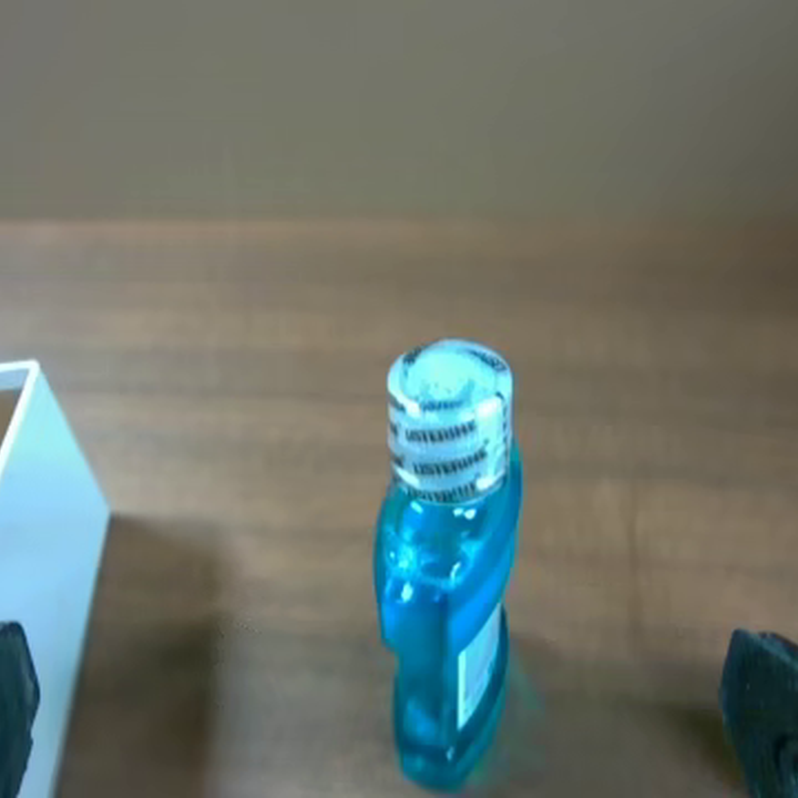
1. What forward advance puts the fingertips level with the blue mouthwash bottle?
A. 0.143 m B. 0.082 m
B
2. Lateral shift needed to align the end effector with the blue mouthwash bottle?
right by 0.012 m
